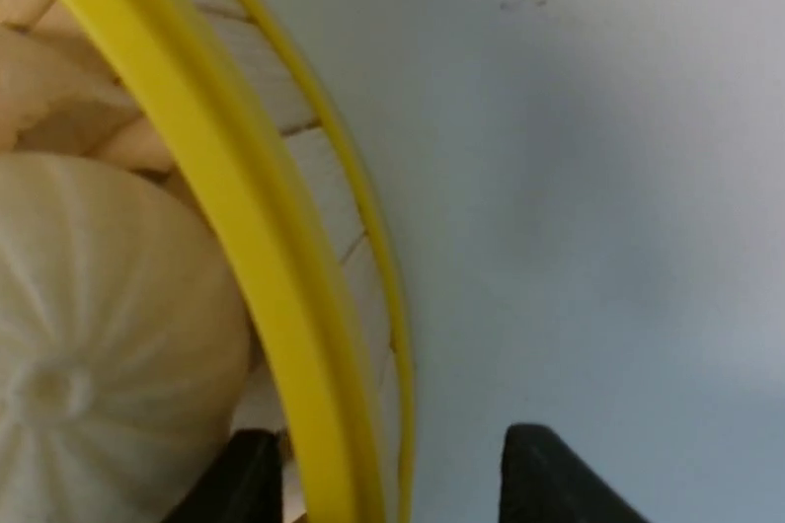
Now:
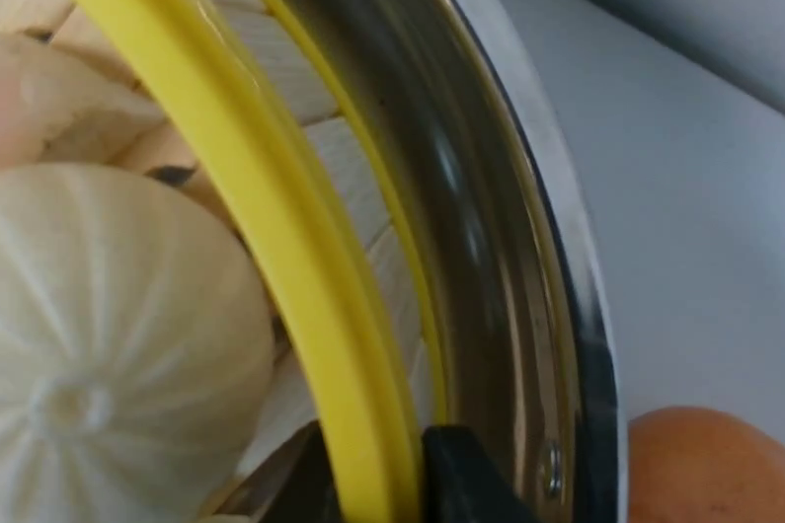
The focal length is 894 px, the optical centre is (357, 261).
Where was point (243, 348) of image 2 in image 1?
moved
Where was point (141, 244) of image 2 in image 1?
moved
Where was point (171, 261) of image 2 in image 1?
moved
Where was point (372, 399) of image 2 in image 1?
moved
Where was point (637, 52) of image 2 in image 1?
out of view
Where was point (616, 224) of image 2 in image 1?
out of view
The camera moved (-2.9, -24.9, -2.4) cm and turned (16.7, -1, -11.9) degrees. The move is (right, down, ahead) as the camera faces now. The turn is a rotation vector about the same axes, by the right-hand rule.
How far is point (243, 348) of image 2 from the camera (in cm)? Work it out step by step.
In image 1: it moved, so can't triangulate
Depth by eye ≈ 10.8 cm
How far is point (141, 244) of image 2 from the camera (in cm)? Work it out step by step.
In image 1: it moved, so can't triangulate
Depth by eye ≈ 10.1 cm
